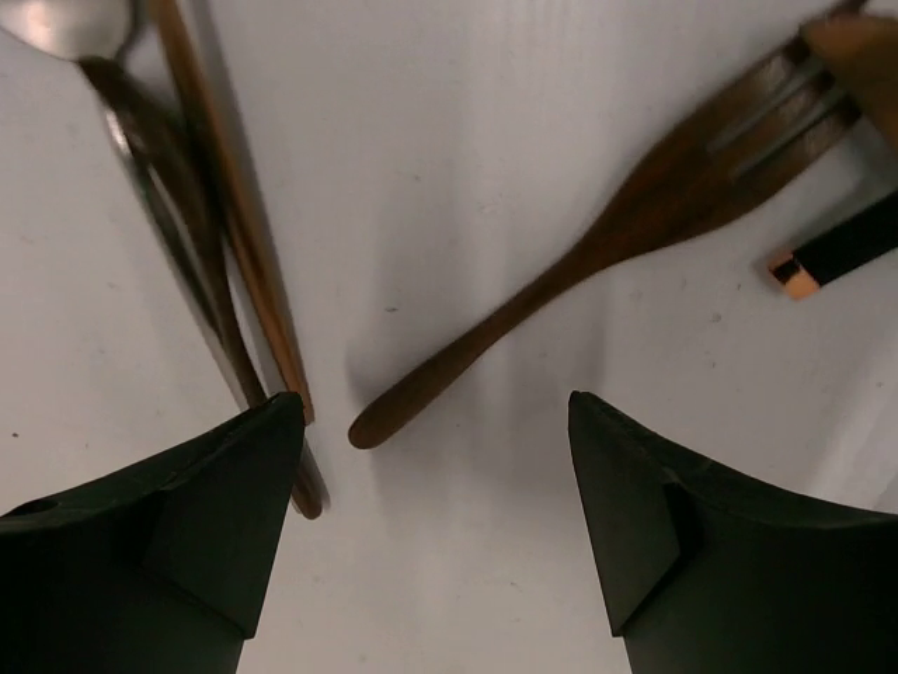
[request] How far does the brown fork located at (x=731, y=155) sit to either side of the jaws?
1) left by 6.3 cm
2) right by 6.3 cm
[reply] 2
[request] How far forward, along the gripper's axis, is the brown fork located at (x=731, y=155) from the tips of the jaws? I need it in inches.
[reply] 0.7 in
